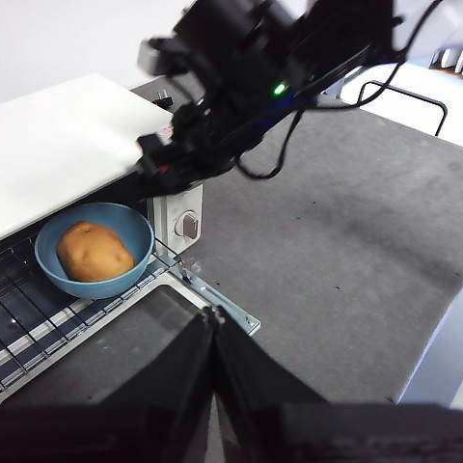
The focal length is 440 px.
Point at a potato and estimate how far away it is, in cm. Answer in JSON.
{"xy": [95, 251], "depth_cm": 45.8}
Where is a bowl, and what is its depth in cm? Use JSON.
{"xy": [144, 243], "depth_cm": 50.6}
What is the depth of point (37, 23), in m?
0.803
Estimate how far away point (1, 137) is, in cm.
47.7
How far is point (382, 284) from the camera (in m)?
0.622
